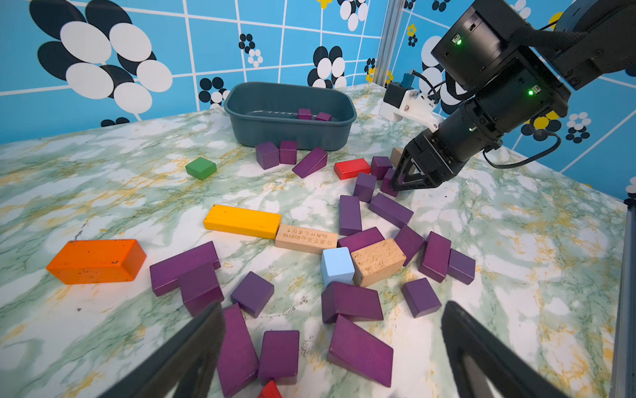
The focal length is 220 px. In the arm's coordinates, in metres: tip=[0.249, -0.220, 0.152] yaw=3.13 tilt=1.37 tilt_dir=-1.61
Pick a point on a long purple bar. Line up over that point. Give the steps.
Long purple bar: at (237, 366)
Spot straight below the gripper: (308, 396)
Error right in the picture ≈ -0.059 m
Error up in the picture ≈ 0.013 m
Picture right, in the arm's axes = (cos(yaw), sin(yaw)) = (cos(3.13), sin(3.13)) = (-1.000, 0.012)
Picture up, in the arm's axes = (-sin(yaw), cos(yaw)) = (-0.012, -1.000)
Move = error right × picture right + error up × picture up = -0.059 × (-1.000, 0.012) + 0.013 × (-0.012, -1.000) = (0.059, -0.014) m
Target = tip + move = (0.249, -0.220) + (0.059, -0.014) = (0.308, -0.234) m
Length of the move = √(0.059² + (-0.014)²) = 0.061 m
Lined up before moving (within 0.02 m)? 0.061 ≥ 0.02, so no
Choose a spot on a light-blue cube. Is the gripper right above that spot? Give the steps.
Light-blue cube: at (336, 264)
Spot straight below the gripper: (308, 396)
Error right in the picture ≈ 0.023 m
Error up in the picture ≈ 0.096 m
Picture right, in the arm's axes = (cos(yaw), sin(yaw)) = (cos(3.13), sin(3.13)) = (-1.000, 0.012)
Picture up, in the arm's axes = (-sin(yaw), cos(yaw)) = (-0.012, -1.000)
Move = error right × picture right + error up × picture up = 0.023 × (-1.000, 0.012) + 0.096 × (-0.012, -1.000) = (-0.024, -0.096) m
Target = tip + move = (0.249, -0.220) + (-0.024, -0.096) = (0.225, -0.316) m
Length of the move = √((-0.024)² + (-0.096)²) = 0.099 m
Lined up (within 0.02 m)? 0.099 ≥ 0.02, so no
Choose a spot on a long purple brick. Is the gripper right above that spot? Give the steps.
Long purple brick: at (169, 268)
Spot straight below the gripper: (308, 396)
Error right in the picture ≈ -0.149 m
Error up in the picture ≈ 0.087 m
Picture right, in the arm's axes = (cos(yaw), sin(yaw)) = (cos(3.13), sin(3.13)) = (-1.000, 0.012)
Picture up, in the arm's axes = (-sin(yaw), cos(yaw)) = (-0.012, -1.000)
Move = error right × picture right + error up × picture up = -0.149 × (-1.000, 0.012) + 0.087 × (-0.012, -1.000) = (0.148, -0.089) m
Target = tip + move = (0.249, -0.220) + (0.148, -0.089) = (0.397, -0.309) m
Length of the move = √(0.148² + (-0.089)²) = 0.173 m
Lined up (within 0.02 m)? 0.173 ≥ 0.02, so no
